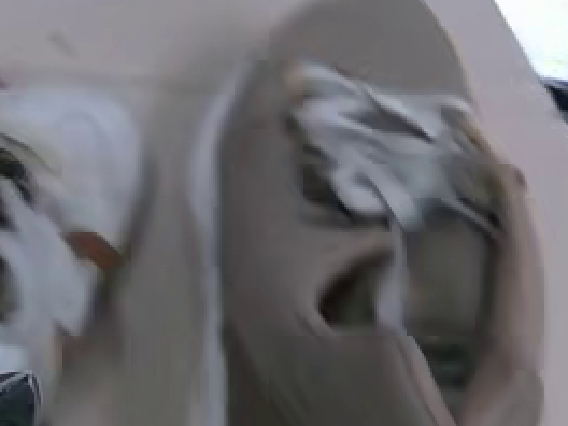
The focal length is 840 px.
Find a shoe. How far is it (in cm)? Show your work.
Pixel: (308, 209)
Endpoints: (204, 330), (542, 348)
Apparent span = sqrt((542 - 204)**2 + (348 - 330)**2) = 338 px
Real span ~ 8.5 cm
Distance = focal length * real span / apparent span = 840 * 8.5 / 338 = 21.1 cm
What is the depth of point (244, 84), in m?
0.274
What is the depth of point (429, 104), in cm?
23.1
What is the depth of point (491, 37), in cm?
42.5
